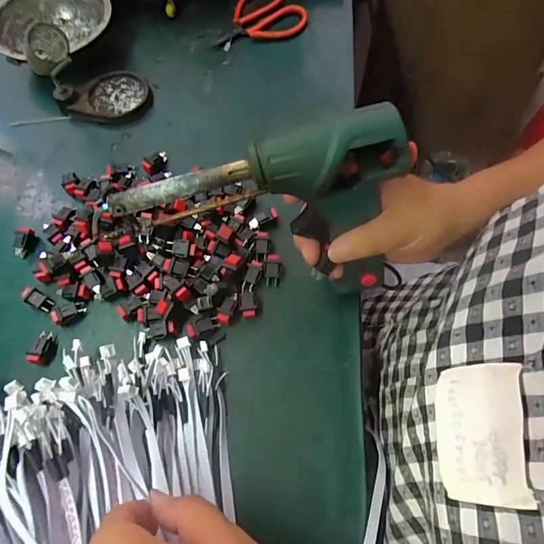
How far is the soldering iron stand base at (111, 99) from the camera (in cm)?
40.4
